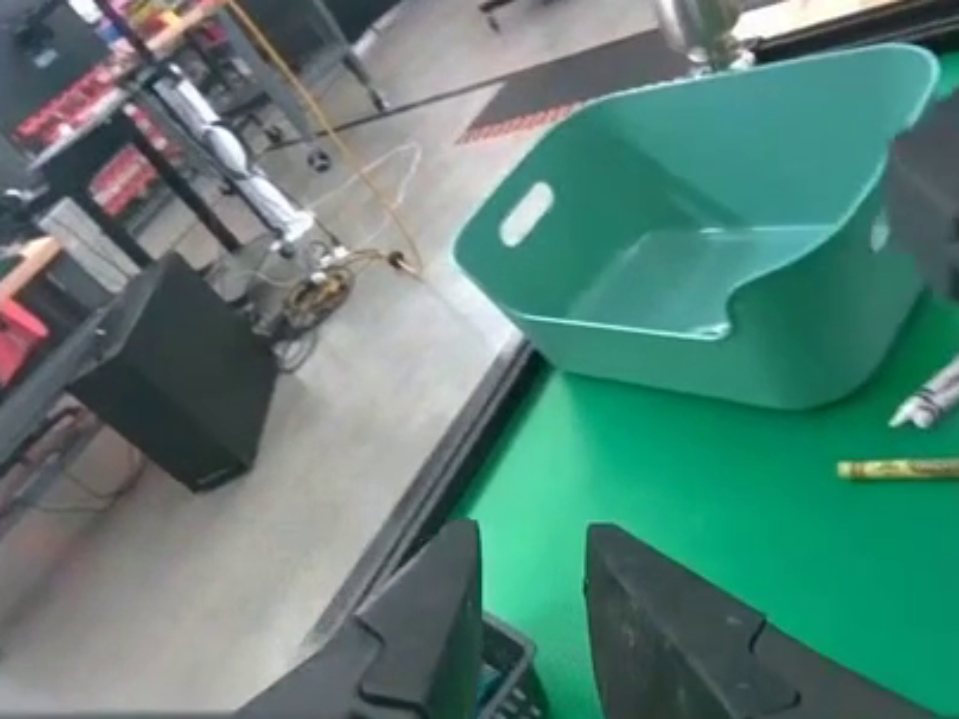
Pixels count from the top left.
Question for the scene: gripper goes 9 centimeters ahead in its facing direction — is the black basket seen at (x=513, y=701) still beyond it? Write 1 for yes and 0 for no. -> 1
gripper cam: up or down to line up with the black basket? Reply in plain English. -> Down, in the image.
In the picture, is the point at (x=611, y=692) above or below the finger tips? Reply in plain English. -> In the picture, the point at (x=611, y=692) is below the finger tips.
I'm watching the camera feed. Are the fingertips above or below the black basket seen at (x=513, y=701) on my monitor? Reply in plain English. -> The fingertips appear above the black basket seen at (x=513, y=701) in the image.
